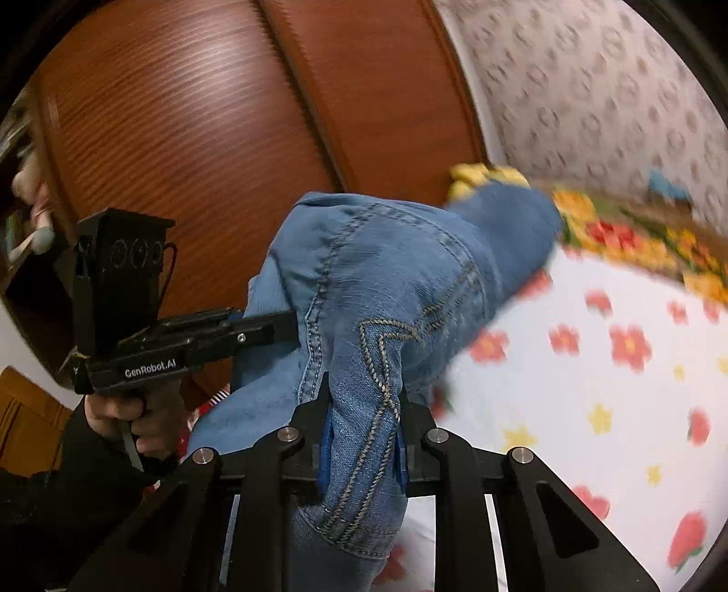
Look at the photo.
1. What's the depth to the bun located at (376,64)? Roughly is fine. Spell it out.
not in view
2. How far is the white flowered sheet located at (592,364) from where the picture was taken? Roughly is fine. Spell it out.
one hundred ninety-six millimetres
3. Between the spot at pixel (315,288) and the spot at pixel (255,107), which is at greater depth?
the spot at pixel (255,107)
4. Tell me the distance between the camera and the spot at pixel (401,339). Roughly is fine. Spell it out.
one hundred ten millimetres
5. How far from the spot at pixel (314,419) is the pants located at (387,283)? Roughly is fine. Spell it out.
sixty-one millimetres
